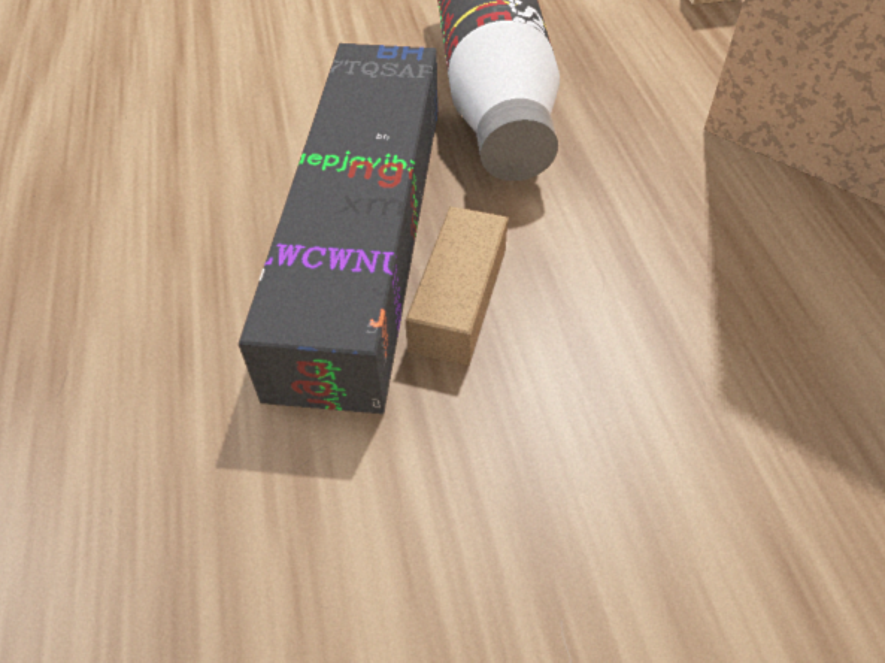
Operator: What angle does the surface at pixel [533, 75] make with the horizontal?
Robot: 35 degrees.
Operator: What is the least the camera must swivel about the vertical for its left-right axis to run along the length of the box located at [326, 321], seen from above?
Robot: 84 degrees.
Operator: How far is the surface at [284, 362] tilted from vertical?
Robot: 0 degrees.
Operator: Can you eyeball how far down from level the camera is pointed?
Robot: 53 degrees.
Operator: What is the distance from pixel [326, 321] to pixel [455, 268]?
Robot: 0.054 m.
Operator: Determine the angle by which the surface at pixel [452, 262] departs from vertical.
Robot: 90 degrees.
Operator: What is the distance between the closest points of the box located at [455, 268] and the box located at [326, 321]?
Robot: 0.004 m.
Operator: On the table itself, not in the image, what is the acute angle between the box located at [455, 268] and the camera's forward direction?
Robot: 17 degrees.
